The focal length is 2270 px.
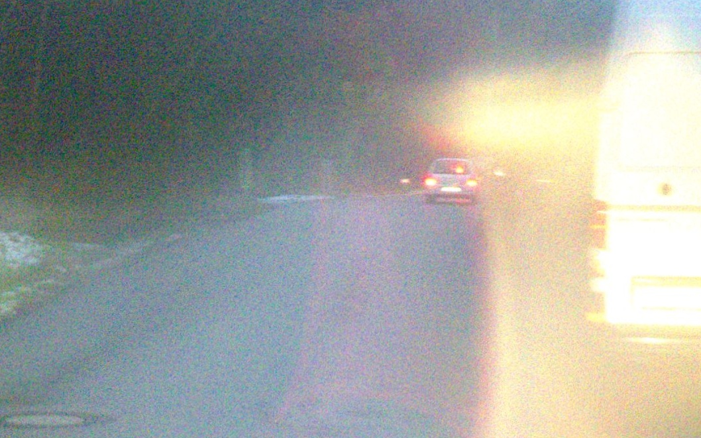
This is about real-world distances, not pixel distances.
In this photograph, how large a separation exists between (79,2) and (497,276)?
23.4 meters

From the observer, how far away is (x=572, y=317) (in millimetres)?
12994

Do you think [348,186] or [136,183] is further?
[348,186]

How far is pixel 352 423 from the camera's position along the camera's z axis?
1299 centimetres

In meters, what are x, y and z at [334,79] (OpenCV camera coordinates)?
(-0.52, -4.48, 73.05)

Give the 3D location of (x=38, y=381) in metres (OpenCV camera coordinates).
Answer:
(-2.05, 1.06, 14.91)

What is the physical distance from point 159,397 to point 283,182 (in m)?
58.7

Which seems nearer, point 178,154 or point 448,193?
point 178,154

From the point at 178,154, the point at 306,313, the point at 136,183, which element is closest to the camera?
the point at 306,313

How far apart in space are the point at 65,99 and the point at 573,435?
24795mm

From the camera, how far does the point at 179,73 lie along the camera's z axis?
47.1m

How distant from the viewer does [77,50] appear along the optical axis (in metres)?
37.2

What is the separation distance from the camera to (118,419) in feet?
42.8

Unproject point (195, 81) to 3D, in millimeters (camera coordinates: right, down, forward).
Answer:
(-3278, -2890, 47828)

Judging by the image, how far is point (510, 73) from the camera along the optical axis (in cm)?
1296

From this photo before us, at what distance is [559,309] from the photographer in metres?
13.0

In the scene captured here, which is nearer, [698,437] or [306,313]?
[698,437]

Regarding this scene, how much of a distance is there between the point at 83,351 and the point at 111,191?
2718 cm

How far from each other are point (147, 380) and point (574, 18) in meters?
3.95

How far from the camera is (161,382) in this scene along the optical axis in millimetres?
14719

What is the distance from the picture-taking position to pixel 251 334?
18007 mm

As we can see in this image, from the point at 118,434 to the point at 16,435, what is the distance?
533 mm

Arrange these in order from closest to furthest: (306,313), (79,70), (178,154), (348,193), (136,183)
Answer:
1. (306,313)
2. (79,70)
3. (136,183)
4. (178,154)
5. (348,193)
